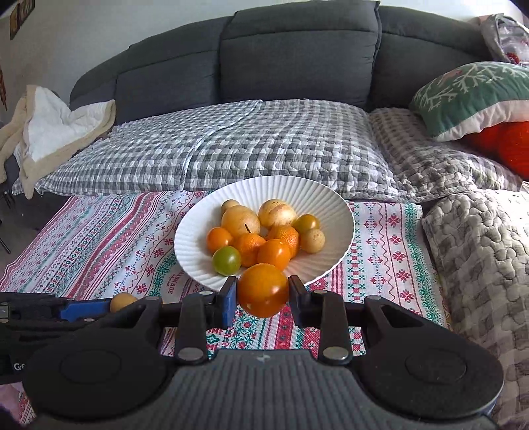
Set the gripper width for the orange tomato at pixel (261, 287): how wide is it?
(1) 14mm
(2) 57mm
(3) 29mm
(4) 7mm
(3)
closer to camera: the patterned cloth at pixel (101, 247) or the orange tomato at pixel (261, 287)?
(1) the patterned cloth
(2) the orange tomato
(2)
